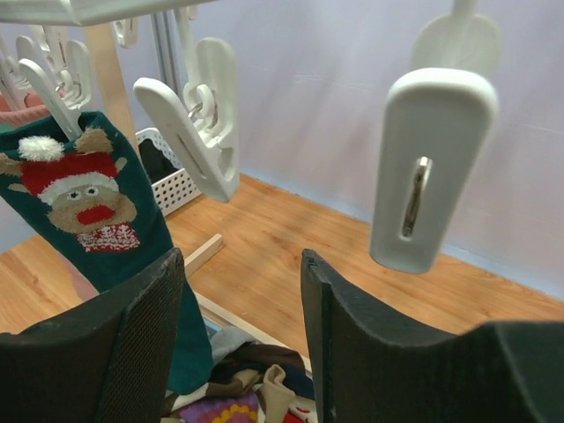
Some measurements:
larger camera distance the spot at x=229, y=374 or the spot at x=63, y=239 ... The spot at x=229, y=374.
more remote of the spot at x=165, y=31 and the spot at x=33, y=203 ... The spot at x=165, y=31.
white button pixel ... No white button in this image.
